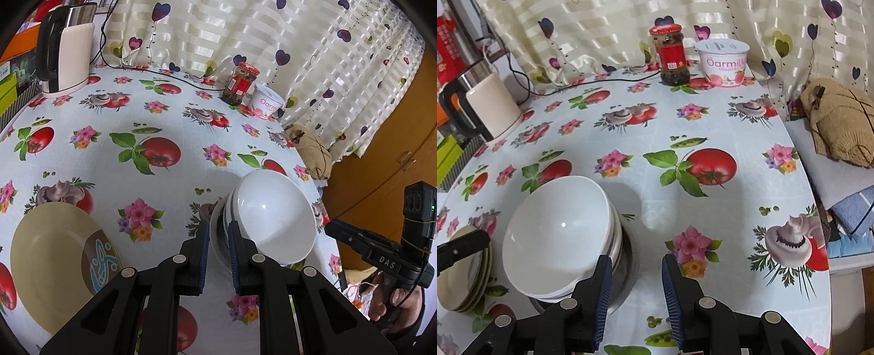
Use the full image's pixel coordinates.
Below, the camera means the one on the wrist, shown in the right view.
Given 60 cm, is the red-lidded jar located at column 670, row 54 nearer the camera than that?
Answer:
Yes
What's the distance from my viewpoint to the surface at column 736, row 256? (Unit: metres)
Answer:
Approx. 0.201 m
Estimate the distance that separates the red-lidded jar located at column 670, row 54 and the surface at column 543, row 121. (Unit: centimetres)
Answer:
Approx. 33.7 cm
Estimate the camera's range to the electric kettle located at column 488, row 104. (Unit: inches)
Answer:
Approx. 16.9 in
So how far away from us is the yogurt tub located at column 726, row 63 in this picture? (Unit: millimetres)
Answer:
Approx. 374 mm
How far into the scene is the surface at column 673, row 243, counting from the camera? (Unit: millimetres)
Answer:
Approx. 224 mm
